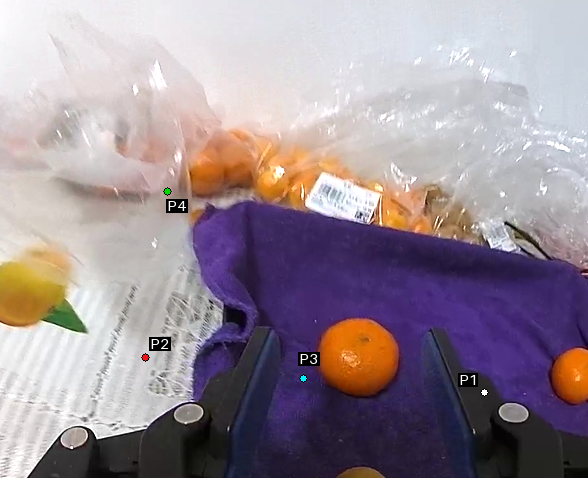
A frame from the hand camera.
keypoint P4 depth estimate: 0.205 m.
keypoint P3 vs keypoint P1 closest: Keypoint P1.
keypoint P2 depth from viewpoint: 0.191 m.
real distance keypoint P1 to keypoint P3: 0.130 m.
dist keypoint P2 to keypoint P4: 0.088 m.
